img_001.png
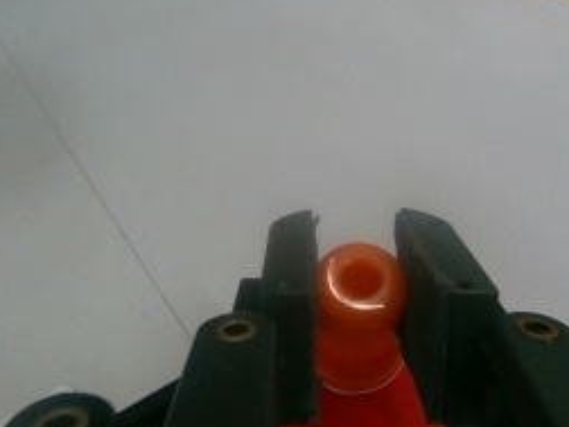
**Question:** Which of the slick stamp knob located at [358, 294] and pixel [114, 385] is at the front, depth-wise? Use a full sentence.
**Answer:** In the comparison between the slick stamp knob located at [358, 294] and pixel [114, 385], the closer to the camera is the slick stamp knob located at [358, 294].

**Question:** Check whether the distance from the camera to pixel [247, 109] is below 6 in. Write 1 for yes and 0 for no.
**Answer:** 0

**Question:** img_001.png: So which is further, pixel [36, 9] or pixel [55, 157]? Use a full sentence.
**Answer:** Between pixel [55, 157] and pixel [36, 9], the one that lies farther from the camera is pixel [36, 9].

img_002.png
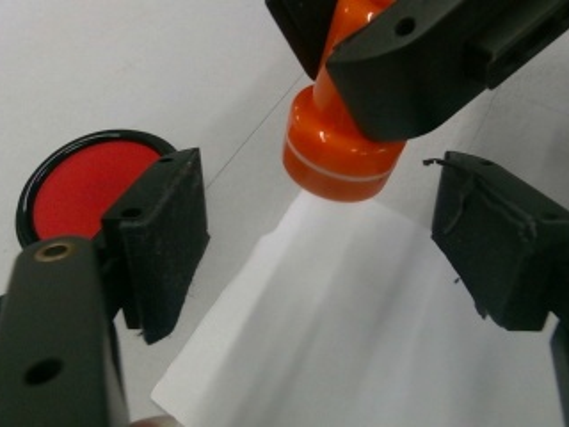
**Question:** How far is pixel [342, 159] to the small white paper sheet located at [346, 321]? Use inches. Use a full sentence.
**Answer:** The real-world distance between pixel [342, 159] and the small white paper sheet located at [346, 321] is approximately 3 in.

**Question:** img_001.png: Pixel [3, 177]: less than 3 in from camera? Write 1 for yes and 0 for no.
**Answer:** 0

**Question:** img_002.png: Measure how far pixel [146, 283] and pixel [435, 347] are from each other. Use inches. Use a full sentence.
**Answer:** The distance of pixel [146, 283] from pixel [435, 347] is about 4 in.

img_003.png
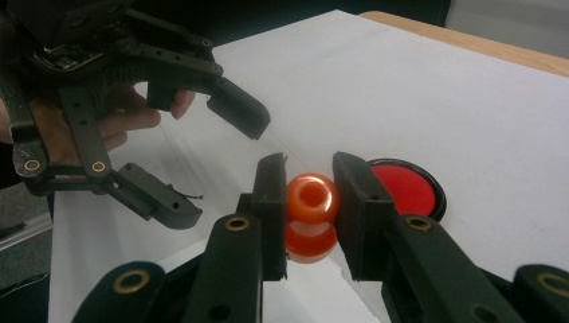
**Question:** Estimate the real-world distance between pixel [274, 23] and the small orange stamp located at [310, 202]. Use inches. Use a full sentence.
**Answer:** Between pixel [274, 23] and the small orange stamp located at [310, 202], the distance is 22 in.

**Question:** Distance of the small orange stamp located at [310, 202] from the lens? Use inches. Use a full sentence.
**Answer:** By my estimate, the small orange stamp located at [310, 202] is 4 in from the camera.

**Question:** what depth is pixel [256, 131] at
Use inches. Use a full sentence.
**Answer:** Pixel [256, 131] is at a depth of 7 in.

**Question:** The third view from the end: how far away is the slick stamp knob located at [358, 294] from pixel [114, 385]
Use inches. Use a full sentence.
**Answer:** Measured point to point, pixel [114, 385] and the slick stamp knob located at [358, 294] are 3 in apart.

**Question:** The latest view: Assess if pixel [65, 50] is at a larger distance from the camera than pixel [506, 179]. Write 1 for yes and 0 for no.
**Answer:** 0

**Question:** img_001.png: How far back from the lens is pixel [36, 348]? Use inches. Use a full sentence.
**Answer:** Pixel [36, 348] sits 6 in from the camera.

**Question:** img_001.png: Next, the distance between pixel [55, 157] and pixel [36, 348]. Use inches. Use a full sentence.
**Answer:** The distance separating pixel [55, 157] and pixel [36, 348] is roughly 4 in.

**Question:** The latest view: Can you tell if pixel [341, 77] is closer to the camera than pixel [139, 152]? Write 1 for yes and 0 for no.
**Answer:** 0

